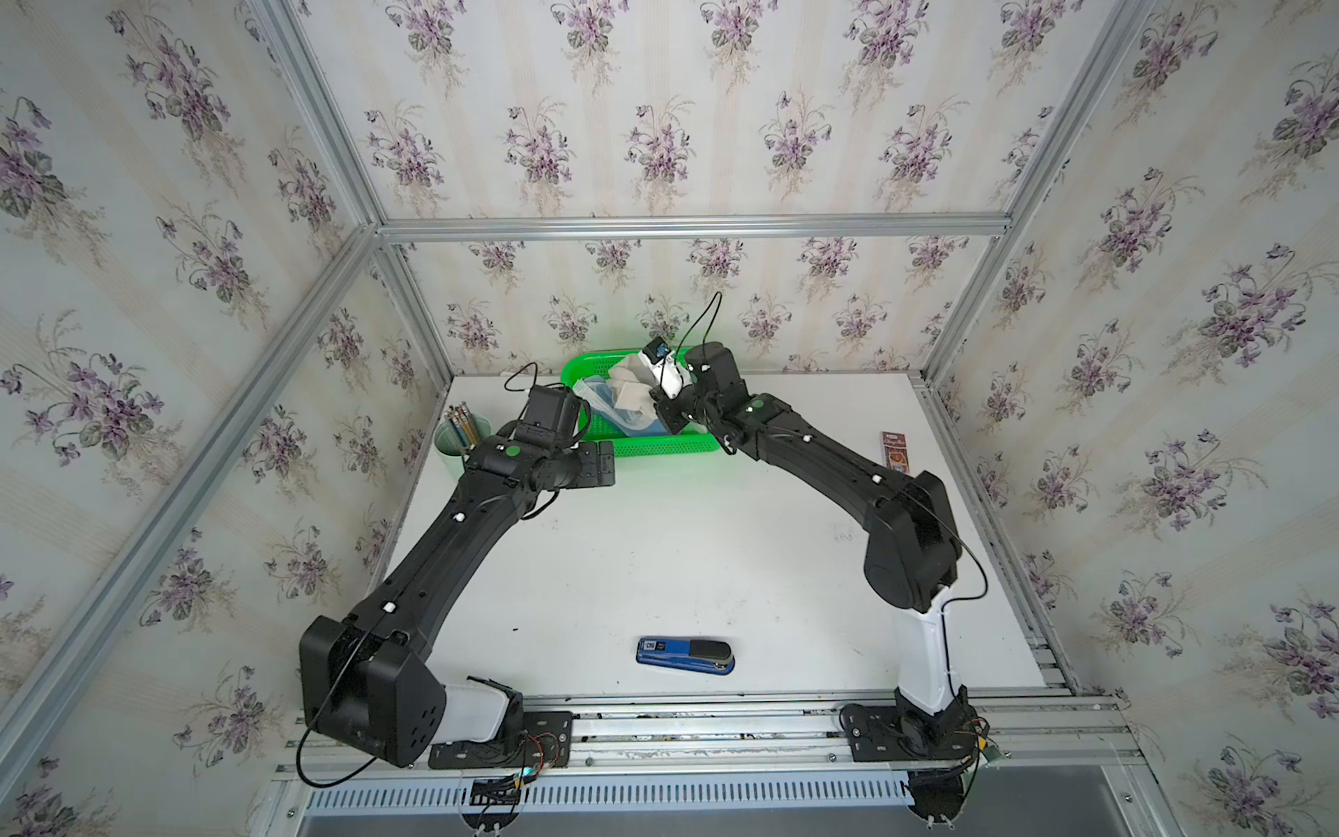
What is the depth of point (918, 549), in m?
0.521
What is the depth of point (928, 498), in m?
0.525
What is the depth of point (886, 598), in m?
0.565
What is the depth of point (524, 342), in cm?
119.4
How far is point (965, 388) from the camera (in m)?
1.188
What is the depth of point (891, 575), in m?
0.525
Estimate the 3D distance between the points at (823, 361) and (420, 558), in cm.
103.1
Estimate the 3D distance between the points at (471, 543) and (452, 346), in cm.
83.9
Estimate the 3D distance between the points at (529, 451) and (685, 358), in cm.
25.7
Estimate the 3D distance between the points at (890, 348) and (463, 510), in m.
1.071
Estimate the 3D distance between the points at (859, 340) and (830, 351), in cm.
7.1
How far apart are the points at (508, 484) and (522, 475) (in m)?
0.017
